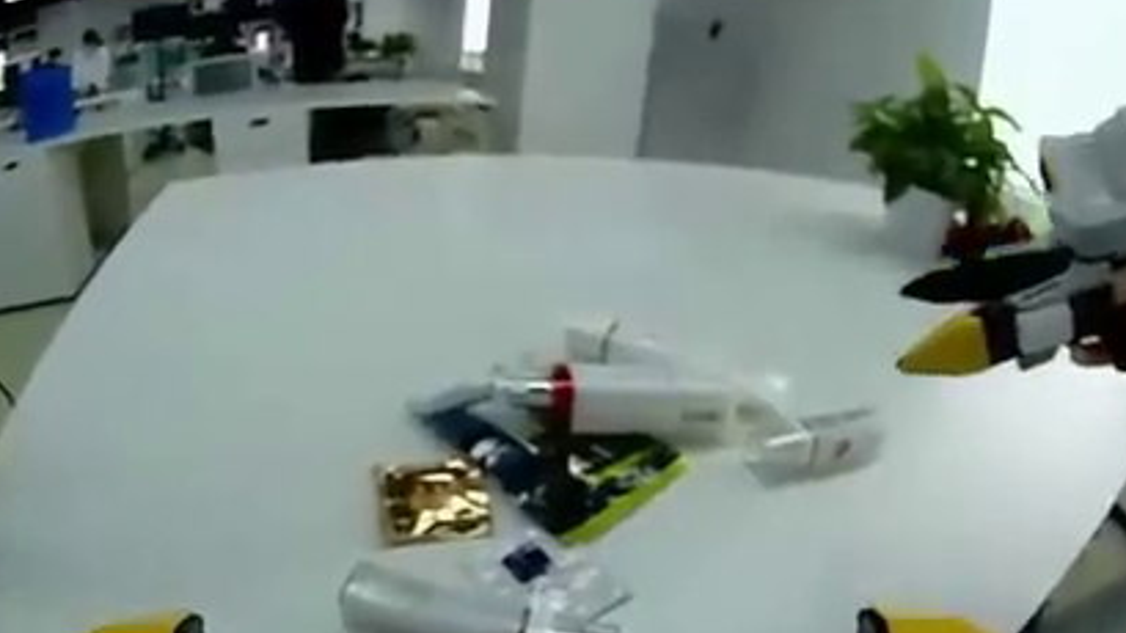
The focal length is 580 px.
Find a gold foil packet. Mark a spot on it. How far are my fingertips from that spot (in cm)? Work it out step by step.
Where the fingertips would meet: at (502, 597), depth ≈ 12.4 cm
Gold foil packet: at (430, 505), depth ≈ 31.9 cm
Ahead = object depth - fingertip depth = 31.9 - 12.4 = 19.5 cm
Right of the fingertips ≈ -4.4 cm
Down from the fingertips ≈ 2.4 cm
Total distance = sqrt(ahead^2 + right^2 + down^2) = sqrt(19.5^2 + (-4.4)^2 + 2.4^2) = 20.1 cm
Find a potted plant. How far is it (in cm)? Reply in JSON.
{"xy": [937, 149], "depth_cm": 76.2}
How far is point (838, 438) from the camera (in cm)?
35.6
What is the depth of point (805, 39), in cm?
230.5
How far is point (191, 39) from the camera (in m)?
4.026
